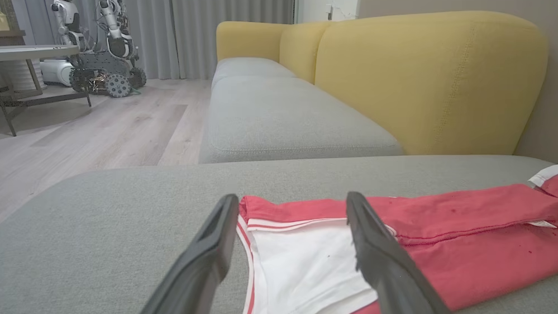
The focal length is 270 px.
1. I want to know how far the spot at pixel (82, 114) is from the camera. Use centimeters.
202.6 cm
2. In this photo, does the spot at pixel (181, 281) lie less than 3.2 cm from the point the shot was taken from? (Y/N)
N
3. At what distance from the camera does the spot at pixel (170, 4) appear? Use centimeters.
326.8 cm
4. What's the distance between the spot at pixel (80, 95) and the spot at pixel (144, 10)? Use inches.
62.5 in
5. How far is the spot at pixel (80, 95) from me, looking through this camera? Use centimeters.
218.1 cm
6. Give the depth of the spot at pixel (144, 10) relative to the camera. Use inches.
127.6 in
